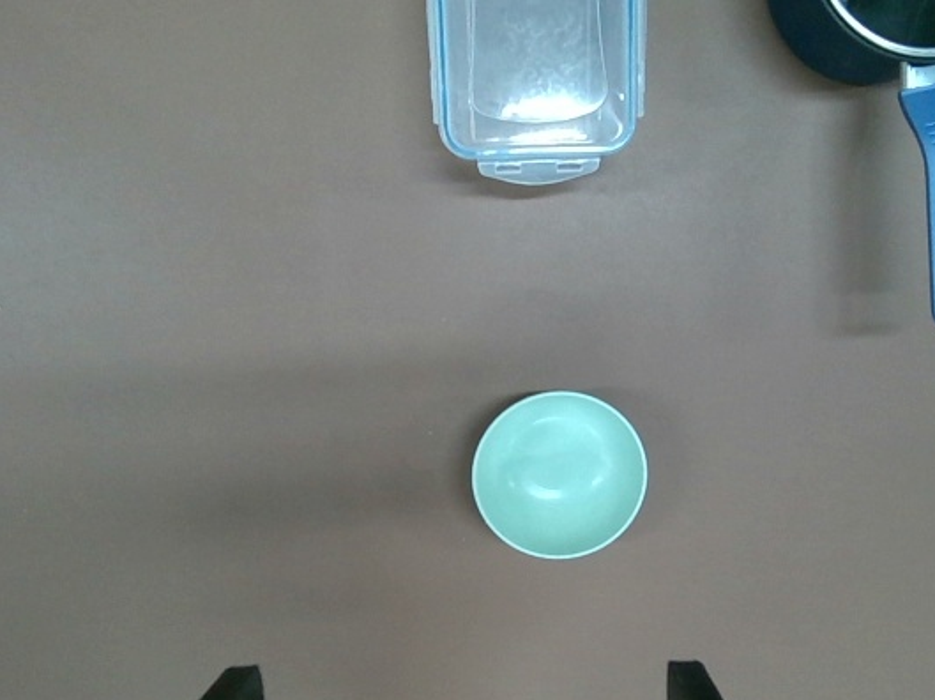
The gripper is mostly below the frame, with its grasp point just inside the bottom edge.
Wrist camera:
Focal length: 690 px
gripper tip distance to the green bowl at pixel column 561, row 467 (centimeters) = 40.6
